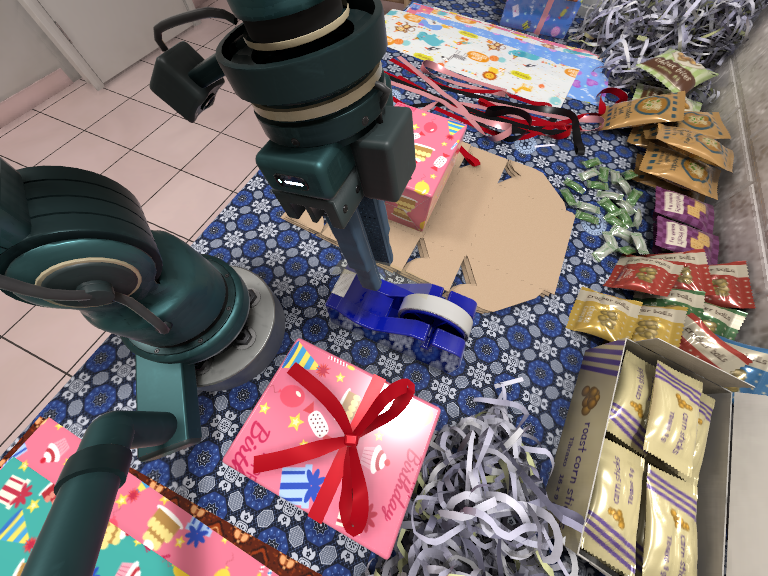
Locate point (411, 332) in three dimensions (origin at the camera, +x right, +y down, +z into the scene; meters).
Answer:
(0.028, 0.046, 0.288)

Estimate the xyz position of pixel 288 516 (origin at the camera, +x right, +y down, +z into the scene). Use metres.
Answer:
(-0.098, 0.235, 0.289)

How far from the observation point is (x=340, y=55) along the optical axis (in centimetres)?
9.8

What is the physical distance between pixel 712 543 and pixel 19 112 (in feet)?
9.30

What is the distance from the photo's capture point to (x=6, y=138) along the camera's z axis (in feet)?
4.75

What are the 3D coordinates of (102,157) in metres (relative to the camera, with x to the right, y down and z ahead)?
(-1.427, -0.662, 1.427)

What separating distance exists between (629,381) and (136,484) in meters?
0.53

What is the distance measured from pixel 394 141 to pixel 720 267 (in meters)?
0.55

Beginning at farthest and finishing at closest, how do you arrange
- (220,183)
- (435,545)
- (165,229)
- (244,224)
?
(220,183) > (165,229) > (244,224) > (435,545)

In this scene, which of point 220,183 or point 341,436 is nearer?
point 341,436

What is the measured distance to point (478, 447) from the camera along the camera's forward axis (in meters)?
0.30

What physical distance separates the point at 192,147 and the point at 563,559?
1.98 metres

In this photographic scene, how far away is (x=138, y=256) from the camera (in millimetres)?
174

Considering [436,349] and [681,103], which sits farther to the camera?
[681,103]

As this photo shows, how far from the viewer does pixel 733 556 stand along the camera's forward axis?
0.24 meters

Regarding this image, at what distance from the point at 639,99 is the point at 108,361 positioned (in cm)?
98.1

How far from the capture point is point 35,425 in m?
0.31

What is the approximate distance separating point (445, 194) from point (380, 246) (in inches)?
10.90

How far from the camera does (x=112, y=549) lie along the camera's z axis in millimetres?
271

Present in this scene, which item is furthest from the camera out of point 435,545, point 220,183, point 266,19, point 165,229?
point 220,183

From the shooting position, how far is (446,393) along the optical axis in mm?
347

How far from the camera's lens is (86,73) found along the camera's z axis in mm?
1565

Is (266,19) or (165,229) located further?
(165,229)
